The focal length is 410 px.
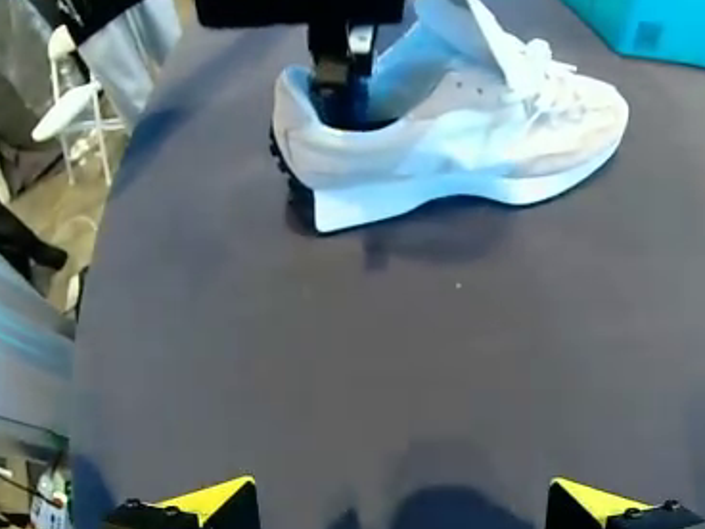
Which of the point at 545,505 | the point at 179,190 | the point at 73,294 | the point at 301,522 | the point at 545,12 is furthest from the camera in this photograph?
the point at 73,294

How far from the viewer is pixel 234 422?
0.847 feet

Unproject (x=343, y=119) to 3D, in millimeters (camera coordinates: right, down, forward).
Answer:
(-8, -96, 256)

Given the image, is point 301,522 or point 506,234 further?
point 506,234

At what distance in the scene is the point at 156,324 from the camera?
31.5cm

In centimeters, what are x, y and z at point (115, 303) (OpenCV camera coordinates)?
(-22.8, 2.7, 34.0)

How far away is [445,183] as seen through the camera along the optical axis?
0.929ft

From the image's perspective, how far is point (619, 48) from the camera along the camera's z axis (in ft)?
1.25

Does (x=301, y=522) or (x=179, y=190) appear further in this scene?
(x=179, y=190)

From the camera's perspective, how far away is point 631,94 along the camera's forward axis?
34.6 centimetres

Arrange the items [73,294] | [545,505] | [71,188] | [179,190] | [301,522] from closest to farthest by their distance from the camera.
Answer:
[545,505], [301,522], [179,190], [73,294], [71,188]

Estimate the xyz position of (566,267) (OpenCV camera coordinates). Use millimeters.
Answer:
(153, -3, 263)

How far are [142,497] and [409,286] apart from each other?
26.2cm

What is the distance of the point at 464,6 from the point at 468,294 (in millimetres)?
195

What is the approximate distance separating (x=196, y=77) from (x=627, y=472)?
26.11 inches

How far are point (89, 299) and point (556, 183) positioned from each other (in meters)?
0.44

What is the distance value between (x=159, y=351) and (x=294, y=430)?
0.454ft

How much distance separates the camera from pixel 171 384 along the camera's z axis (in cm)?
28.4

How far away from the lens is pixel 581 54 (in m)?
0.39

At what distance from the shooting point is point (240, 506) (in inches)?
3.67

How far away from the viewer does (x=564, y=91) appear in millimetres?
259

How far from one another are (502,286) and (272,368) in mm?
170
